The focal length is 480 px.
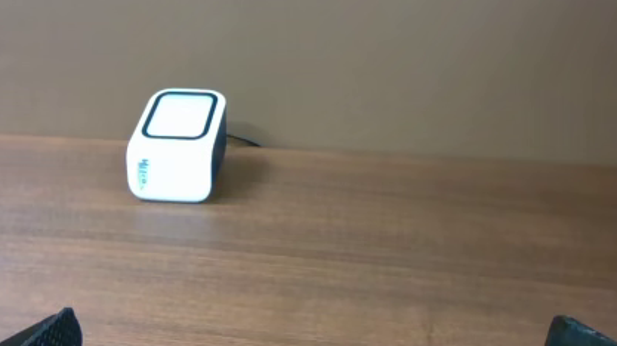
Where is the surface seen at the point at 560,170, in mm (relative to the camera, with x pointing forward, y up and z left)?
(594, 3, -314)

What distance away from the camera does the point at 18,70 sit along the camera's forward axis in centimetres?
62.2

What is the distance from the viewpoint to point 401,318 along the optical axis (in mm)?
359

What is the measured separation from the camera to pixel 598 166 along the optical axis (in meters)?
0.60

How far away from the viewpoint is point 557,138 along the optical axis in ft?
1.96

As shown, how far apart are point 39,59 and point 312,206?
40.9 centimetres

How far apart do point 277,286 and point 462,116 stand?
0.34 metres

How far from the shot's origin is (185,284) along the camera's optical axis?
1.279 feet

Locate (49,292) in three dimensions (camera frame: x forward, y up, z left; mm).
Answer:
(378, -93, 203)

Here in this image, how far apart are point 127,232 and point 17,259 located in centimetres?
9.2

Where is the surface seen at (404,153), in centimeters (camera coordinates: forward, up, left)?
(62.7, 2.6, -12.6)

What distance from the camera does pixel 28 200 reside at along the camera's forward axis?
50.5cm

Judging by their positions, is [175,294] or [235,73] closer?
[175,294]

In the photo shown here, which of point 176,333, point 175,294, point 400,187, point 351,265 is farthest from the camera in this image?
point 400,187

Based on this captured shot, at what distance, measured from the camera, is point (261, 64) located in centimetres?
59.0

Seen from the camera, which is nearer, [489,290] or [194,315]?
[194,315]

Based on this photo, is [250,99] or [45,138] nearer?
[250,99]

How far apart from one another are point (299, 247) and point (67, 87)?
40.4 centimetres

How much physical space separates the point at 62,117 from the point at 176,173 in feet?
0.86

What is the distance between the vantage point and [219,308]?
14.41 inches

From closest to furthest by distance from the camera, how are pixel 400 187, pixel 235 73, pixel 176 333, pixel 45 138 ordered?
pixel 176 333 → pixel 400 187 → pixel 235 73 → pixel 45 138

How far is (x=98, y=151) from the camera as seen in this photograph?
61.9 centimetres

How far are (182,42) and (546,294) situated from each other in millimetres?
476
